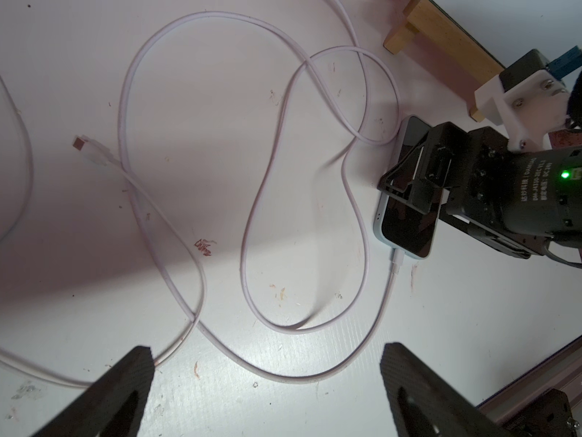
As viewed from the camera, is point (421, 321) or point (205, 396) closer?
point (205, 396)

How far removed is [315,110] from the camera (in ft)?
0.866

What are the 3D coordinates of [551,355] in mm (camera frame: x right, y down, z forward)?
(362, 180, 381)

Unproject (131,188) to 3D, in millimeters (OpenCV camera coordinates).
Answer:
(-128, -22, 184)

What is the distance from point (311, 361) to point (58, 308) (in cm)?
20.7

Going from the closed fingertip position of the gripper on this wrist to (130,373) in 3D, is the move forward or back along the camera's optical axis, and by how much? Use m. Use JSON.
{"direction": "back", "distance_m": 0.019}

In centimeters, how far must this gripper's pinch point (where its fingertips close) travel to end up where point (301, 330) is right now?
13.8

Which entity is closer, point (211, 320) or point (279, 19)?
point (211, 320)

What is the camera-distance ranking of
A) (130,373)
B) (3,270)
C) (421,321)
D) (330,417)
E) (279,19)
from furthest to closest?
(421,321) → (279,19) → (330,417) → (3,270) → (130,373)

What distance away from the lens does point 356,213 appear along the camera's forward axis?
0.270 m

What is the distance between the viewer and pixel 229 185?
0.714 feet

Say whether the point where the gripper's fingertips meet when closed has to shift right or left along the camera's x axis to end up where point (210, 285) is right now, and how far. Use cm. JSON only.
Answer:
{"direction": "left", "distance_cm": 6.0}

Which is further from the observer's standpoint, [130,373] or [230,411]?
[230,411]

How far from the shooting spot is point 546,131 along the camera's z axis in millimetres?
213

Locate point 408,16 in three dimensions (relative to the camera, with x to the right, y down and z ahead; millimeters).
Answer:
(121, -198, 267)

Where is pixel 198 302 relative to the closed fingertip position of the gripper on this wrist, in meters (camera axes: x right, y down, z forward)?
(-0.068, 0.015, 0.101)

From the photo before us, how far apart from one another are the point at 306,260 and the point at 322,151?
108 mm

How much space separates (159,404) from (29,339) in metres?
0.099

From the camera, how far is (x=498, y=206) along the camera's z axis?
0.202m

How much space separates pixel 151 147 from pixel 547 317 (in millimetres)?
546

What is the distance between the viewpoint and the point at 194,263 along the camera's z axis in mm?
198

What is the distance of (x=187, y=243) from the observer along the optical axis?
198 millimetres

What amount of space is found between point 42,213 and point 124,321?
0.094 meters

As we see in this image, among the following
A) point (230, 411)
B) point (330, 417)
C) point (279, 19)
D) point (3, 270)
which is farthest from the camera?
point (279, 19)

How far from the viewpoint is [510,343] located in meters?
0.346

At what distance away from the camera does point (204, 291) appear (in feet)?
0.651

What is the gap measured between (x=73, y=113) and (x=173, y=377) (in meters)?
0.208
